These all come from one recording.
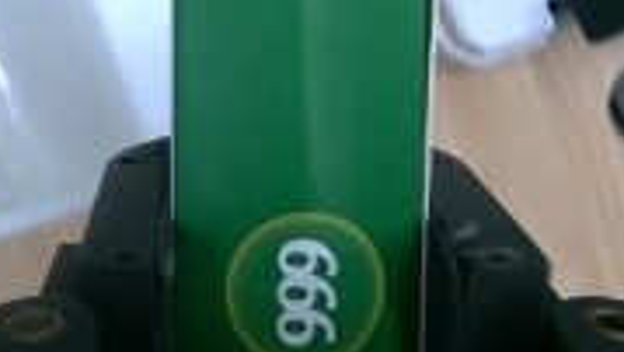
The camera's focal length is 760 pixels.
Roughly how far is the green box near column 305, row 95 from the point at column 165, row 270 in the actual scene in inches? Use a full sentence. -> The straight-line distance between the green box near column 305, row 95 and the point at column 165, row 270 is 1.0 inches.
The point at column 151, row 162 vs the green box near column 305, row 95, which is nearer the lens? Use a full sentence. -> In the comparison between the point at column 151, row 162 and the green box near column 305, row 95, the closer to the camera is the green box near column 305, row 95.
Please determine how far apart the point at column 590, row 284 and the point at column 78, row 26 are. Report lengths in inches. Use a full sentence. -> Between the point at column 590, row 284 and the point at column 78, row 26, the distance is 12.0 inches.
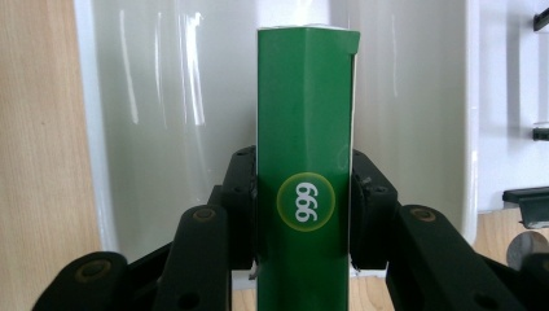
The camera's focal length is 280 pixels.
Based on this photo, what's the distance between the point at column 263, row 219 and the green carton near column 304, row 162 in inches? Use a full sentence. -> The distance of the point at column 263, row 219 from the green carton near column 304, row 162 is about 0.9 inches.
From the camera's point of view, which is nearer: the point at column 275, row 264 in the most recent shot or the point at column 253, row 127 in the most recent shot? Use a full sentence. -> Of the point at column 275, row 264 in the most recent shot and the point at column 253, row 127 in the most recent shot, the shallower in depth is the point at column 275, row 264 in the most recent shot.
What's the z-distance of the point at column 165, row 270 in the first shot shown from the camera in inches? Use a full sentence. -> The photo places the point at column 165, row 270 in the first shot shown at a depth of 3.3 inches.
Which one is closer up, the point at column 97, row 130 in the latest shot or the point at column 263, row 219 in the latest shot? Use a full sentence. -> In the depth comparison of the point at column 97, row 130 in the latest shot and the point at column 263, row 219 in the latest shot, the closer one is the point at column 263, row 219 in the latest shot.
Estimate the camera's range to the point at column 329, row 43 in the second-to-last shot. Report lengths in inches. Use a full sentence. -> The point at column 329, row 43 in the second-to-last shot sits 3.3 inches from the camera.
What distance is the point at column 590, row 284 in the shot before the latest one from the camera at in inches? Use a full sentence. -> The estimated depth of the point at column 590, row 284 in the shot before the latest one from the camera is 17.2 inches.
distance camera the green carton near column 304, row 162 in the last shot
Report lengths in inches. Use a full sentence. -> The green carton near column 304, row 162 in the last shot sits 3.2 inches from the camera.
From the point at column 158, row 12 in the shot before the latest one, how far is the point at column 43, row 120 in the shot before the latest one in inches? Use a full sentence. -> A string stretched from the point at column 158, row 12 in the shot before the latest one to the point at column 43, row 120 in the shot before the latest one would measure 3.0 inches.
